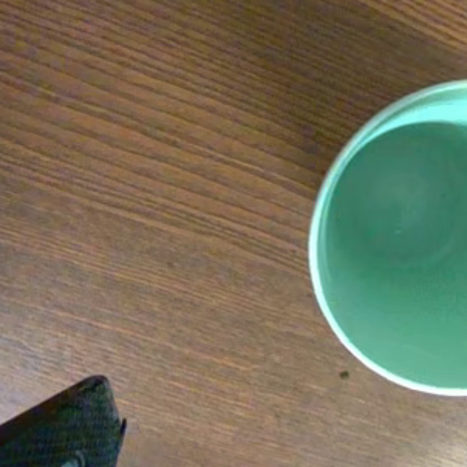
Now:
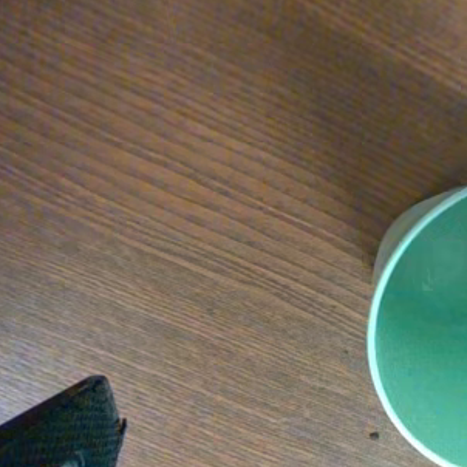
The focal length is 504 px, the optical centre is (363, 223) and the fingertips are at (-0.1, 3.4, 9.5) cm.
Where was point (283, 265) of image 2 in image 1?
[239, 212]
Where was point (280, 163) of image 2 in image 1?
[227, 108]
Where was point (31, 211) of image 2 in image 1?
out of view
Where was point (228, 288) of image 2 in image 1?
[185, 240]
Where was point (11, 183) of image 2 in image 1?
out of view
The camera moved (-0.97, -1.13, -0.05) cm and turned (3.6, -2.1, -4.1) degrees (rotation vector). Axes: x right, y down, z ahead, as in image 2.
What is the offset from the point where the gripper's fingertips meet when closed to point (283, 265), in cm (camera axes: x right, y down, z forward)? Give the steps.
Match in image 1: (239, 212)
Lens distortion: small
Without the rotation = (239, 212) rotated by (-3.6, 2.1, 4.1) degrees = (258, 236)
Disparity in y = 236 - 265 = -29 px
Pixels from centre = 236 - 223 = 13 px
Depth = (focal length · move down - pixels from centre · move ahead) / disparity = (504 · (-1.13) - 13 · (-0.05)) / (-29) = (-569.52 - (-0.65)) / (-29) = -568.87 / (-29) = 19.6 cm
Right of the camera = (x - centre x) · depth / focal length = (283 - 363) · 19.6 / 504 = -3.1 cm
Down from the camera = (y - centre y) · depth / focal length = (265 - 223) · 19.6 / 504 = 1.6 cm
Offset = (right, down, depth) - fingertips = (-3.1, 1.6, 19.6) - (-0.1, 3.4, 9.5) = (-3.0, -1.8, 10.1) cm
Between the fingers? no
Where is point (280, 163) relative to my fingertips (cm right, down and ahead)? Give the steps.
Match in image 1: (227, 108)
Lens distortion: small
Without the rotation = (227, 108) rotated by (-3.6, 2.1, 4.1) degrees = (255, 133)
Disparity in y = 133 - 163 = -30 px
Pixels from centre = 133 - 223 = -90 px
Depth = (focal length · move down - pixels from centre · move ahead) / disparity = (504 · (-1.13) - (-90) · (-0.05)) / (-30) = (-569.52 - 4.5) / (-30) = -574.02 / (-30) = 19.1 cm
Right of the camera = (x - centre x) · depth / focal length = (280 - 363) · 19.1 / 504 = -3.1 cm
Down from the camera = (y - centre y) · depth / focal length = (163 - 223) · 19.1 / 504 = -2.3 cm
Offset = (right, down, depth) - fingertips = (-3.1, -2.3, 19.1) - (-0.1, 3.4, 9.5) = (-3.0, -5.7, 9.6) cm
Between the fingers? no
